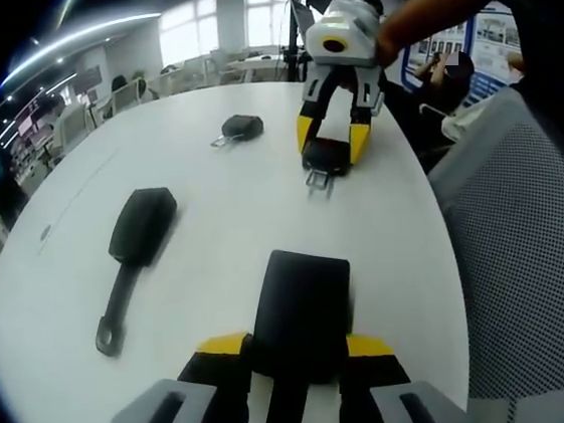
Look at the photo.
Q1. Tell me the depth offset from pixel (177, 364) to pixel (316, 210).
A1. Around 9.5 cm deeper.

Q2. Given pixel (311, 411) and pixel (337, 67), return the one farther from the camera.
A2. My answer is pixel (337, 67).

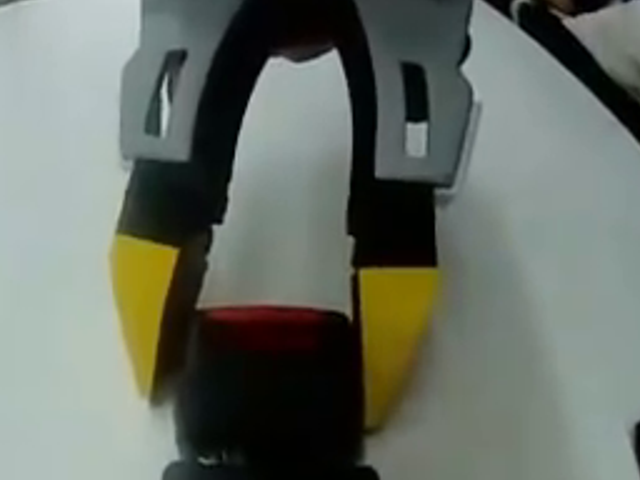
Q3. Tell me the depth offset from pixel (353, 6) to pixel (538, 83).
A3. Around 26.1 cm deeper.

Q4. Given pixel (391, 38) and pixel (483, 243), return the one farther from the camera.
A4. My answer is pixel (483, 243).

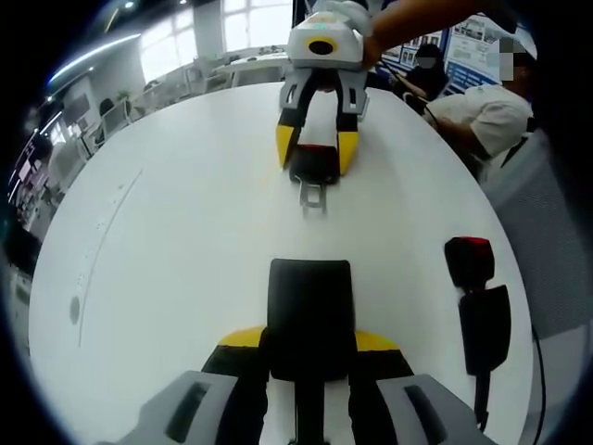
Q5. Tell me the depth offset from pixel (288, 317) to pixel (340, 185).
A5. Around 10.0 cm deeper.

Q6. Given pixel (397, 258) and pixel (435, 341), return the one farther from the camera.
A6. My answer is pixel (397, 258).

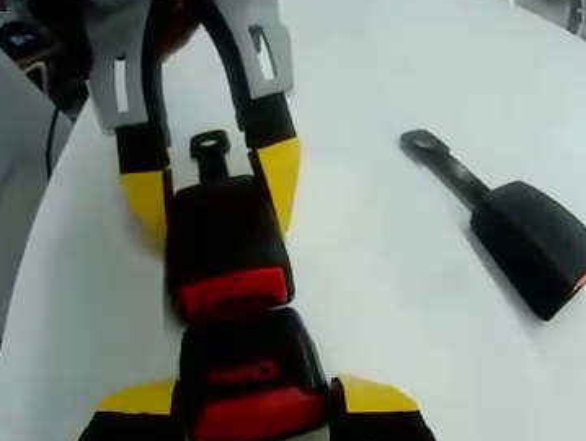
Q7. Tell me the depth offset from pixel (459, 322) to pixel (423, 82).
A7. Around 17.3 cm deeper.

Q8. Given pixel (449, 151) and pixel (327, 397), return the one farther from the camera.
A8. My answer is pixel (449, 151).

